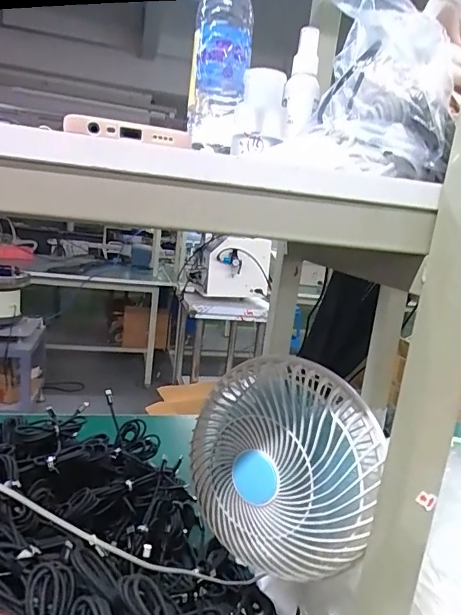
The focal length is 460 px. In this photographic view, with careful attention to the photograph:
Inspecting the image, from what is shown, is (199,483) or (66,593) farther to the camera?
(199,483)

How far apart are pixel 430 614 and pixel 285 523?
5.11 inches

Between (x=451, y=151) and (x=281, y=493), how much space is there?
1.008 feet

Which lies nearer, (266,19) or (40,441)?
(266,19)

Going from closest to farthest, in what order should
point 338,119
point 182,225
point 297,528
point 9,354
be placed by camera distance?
1. point 182,225
2. point 338,119
3. point 297,528
4. point 9,354

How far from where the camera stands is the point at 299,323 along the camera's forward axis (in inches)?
33.21

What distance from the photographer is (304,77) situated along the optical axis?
0.479 meters

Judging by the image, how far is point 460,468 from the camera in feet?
1.328

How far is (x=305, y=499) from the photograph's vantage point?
39.7cm

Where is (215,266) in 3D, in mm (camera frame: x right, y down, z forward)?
(-81, -218, 2421)

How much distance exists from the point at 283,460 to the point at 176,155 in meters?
0.278

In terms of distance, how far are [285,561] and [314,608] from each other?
0.106 metres

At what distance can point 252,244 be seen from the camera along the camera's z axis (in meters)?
2.288

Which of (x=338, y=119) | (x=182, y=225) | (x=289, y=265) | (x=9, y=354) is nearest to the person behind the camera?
(x=182, y=225)

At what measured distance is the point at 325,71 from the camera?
483 millimetres

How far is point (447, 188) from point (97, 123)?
0.749 ft

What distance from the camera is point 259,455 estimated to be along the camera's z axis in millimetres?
421

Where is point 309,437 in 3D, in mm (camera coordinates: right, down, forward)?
(70, 114, 400)

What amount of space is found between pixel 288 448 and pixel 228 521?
105 millimetres

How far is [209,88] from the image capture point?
475 mm

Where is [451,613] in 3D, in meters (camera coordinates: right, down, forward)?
(0.174, 0.240, 0.358)

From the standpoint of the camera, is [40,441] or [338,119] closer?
[338,119]

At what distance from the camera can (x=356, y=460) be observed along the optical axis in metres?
0.390
